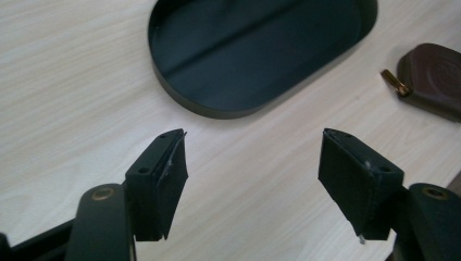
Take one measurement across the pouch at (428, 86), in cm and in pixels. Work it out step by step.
Real size: about 8.6 cm
Edges: (428, 44), (428, 111)
Size in pixels = 111 - 44 = 67 px
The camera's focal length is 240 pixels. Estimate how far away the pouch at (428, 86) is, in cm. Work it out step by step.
Depth = focal length * real size / size in pixels = 240 * 8.6 / 67 = 30.8 cm
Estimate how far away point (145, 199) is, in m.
0.071
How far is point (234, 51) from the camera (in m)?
0.265
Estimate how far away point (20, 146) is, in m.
0.199
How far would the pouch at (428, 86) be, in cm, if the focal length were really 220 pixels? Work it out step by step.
Depth = focal length * real size / size in pixels = 220 * 8.6 / 67 = 28.2 cm
